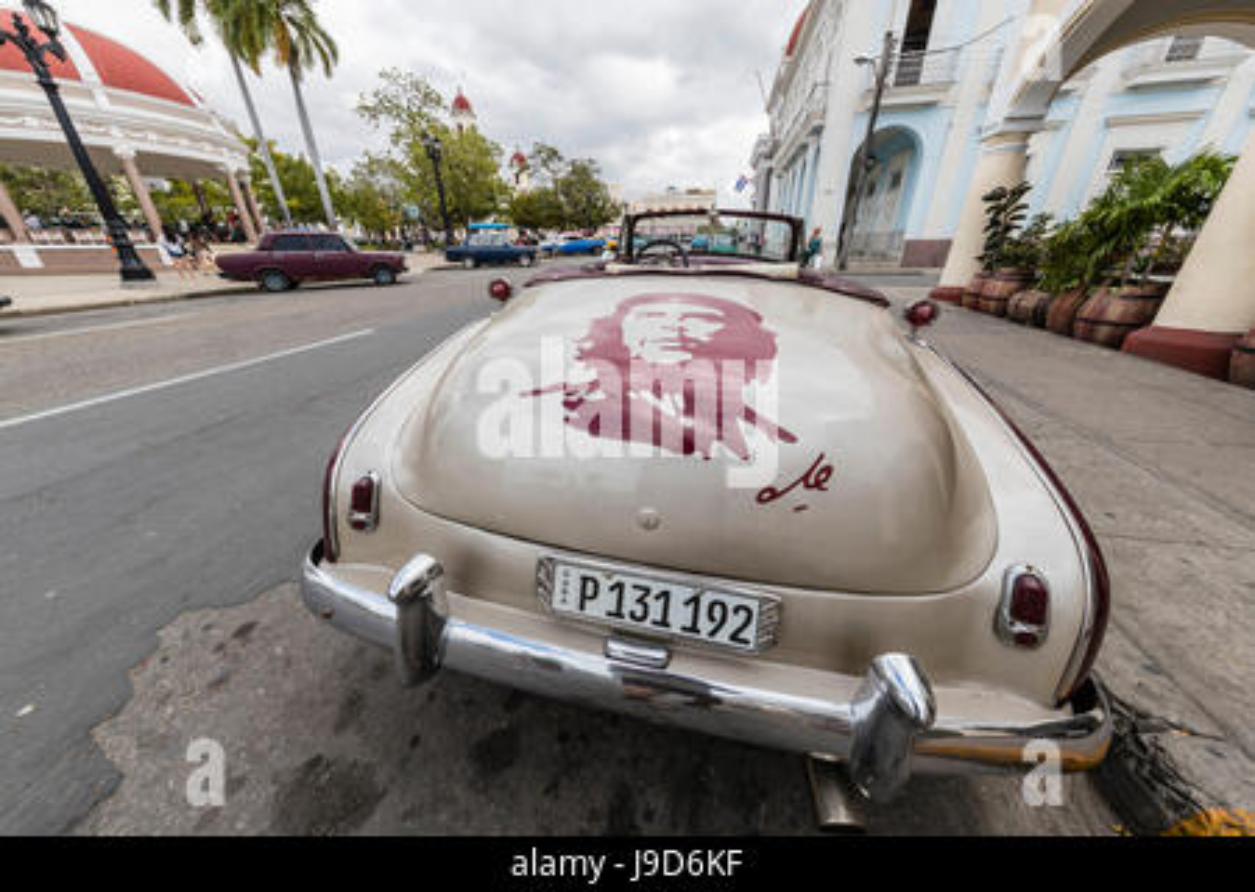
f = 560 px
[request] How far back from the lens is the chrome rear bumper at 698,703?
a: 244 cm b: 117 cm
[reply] b
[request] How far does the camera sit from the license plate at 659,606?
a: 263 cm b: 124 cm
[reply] b
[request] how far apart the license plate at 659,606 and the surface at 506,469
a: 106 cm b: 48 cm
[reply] b
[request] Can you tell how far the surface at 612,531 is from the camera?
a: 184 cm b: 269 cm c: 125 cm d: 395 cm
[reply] c
